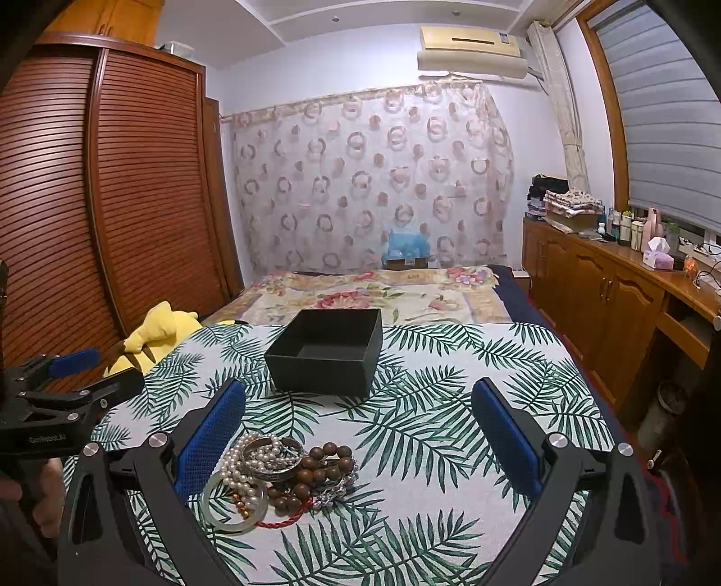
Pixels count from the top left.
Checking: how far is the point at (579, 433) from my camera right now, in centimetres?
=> It's 20.3 centimetres away.
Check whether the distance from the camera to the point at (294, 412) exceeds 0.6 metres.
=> no
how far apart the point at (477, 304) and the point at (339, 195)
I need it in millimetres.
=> That's roughly 1468 millimetres.
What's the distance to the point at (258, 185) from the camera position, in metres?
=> 2.140 metres, roughly.
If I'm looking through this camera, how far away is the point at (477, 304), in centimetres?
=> 113.0 centimetres or so.
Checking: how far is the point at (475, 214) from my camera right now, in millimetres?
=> 1971 millimetres or so.
